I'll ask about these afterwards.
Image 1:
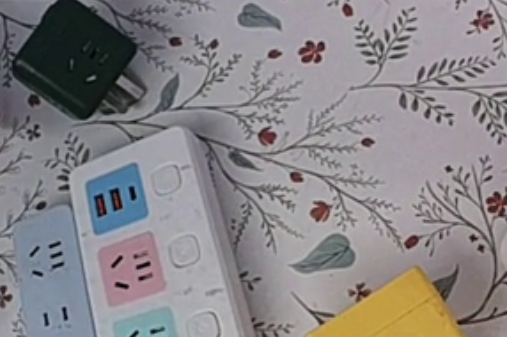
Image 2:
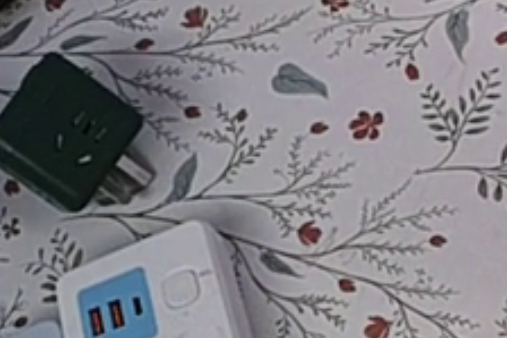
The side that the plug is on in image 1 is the left.
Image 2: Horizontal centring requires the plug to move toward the right.
